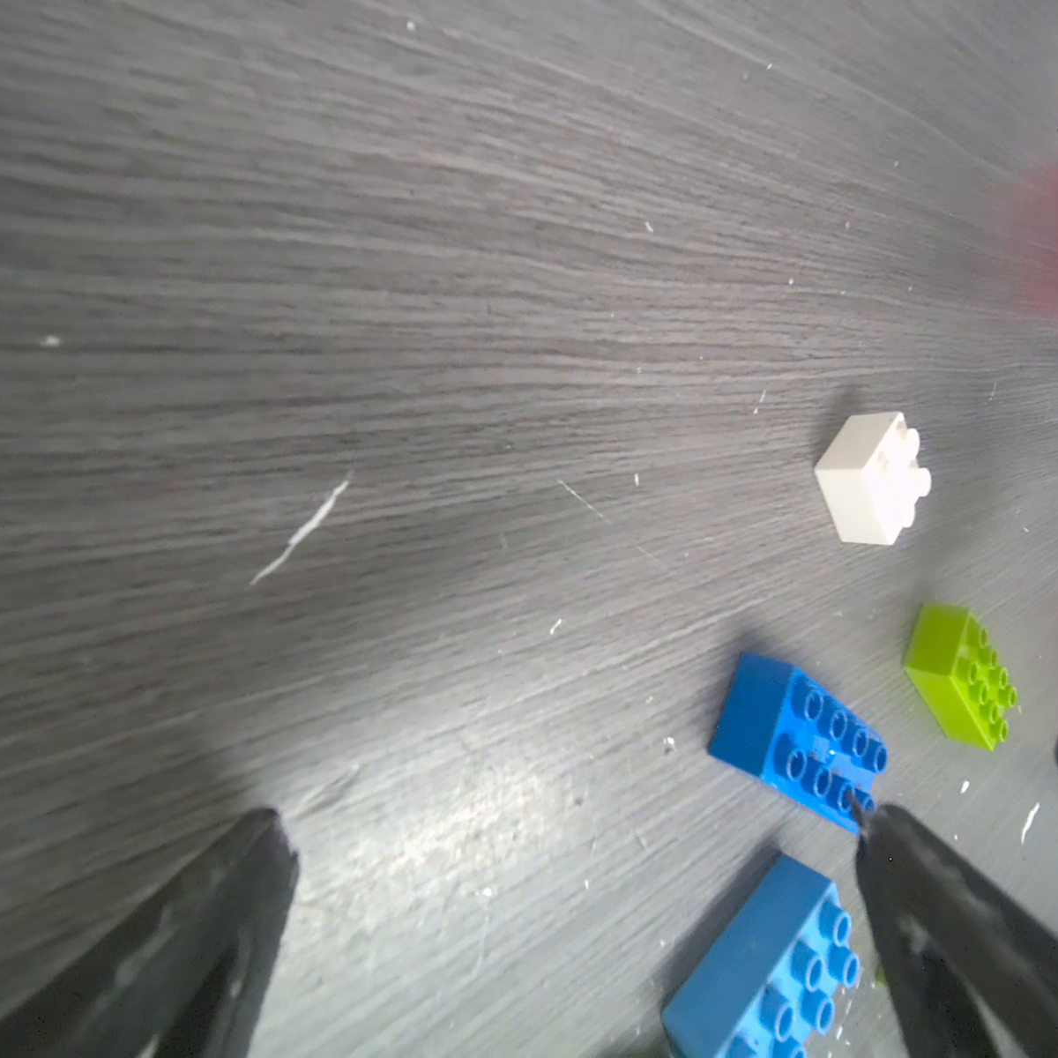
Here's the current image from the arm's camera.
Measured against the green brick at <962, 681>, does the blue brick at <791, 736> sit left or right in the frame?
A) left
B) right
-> A) left
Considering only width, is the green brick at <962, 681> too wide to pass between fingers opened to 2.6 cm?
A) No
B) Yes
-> B) Yes
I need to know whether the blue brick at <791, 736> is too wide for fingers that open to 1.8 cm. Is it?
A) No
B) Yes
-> B) Yes
